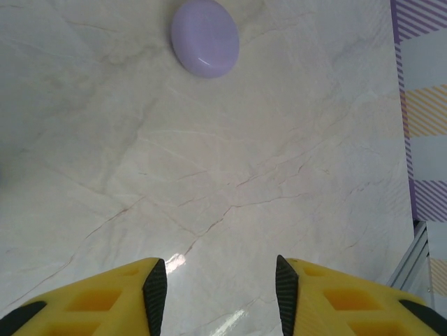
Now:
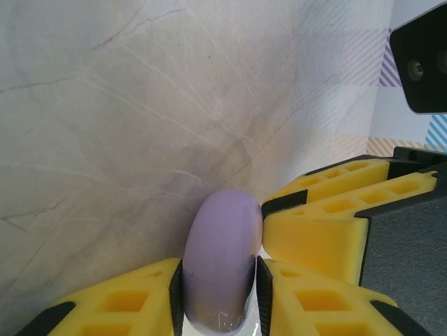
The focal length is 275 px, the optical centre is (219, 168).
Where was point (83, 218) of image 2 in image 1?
[131, 42]
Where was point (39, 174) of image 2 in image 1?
[113, 16]
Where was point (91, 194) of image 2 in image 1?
[134, 33]
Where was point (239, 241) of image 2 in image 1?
[208, 58]
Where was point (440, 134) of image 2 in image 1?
out of view
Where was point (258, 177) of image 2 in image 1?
[242, 65]
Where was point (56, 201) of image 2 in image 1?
[120, 30]
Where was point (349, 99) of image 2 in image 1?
[344, 38]
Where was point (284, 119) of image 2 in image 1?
[259, 32]
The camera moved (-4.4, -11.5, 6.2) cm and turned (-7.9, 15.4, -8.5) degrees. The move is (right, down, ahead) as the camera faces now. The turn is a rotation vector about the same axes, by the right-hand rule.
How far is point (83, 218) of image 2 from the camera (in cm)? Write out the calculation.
Same point in image 1: (131, 42)
Lens distortion: small
Corrected for the turn = (131, 42) rotated by (7.9, -15.4, 8.5) degrees = (56, -50)
Parallax in y = -50 − 218 = -268 px
Pixels from centre = -50 − 168 = -218 px
Depth = (focal length × move down − pixels from centre × move ahead) ÷ parallax = (275 × (-11.5) − (-218) × 6.2) ÷ (-268) = (-3162.5 − (-1351.6)) ÷ (-268) = -1810.9 ÷ (-268) = 6.8 cm
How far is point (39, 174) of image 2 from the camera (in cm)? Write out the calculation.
Same point in image 1: (113, 16)
Lens distortion: small
Corrected for the turn = (113, 16) rotated by (7.9, -15.4, 8.5) degrees = (33, -93)
Parallax in y = -93 − 174 = -267 px
Pixels from centre = -93 − 168 = -261 px
Depth = (focal length × move down − pixels from centre × move ahead) ÷ parallax = (275 × (-11.5) − (-261) × 6.2) ÷ (-267) = (-3162.5 − (-1618.2)) ÷ (-267) = -1544.3 ÷ (-267) = 5.8 cm
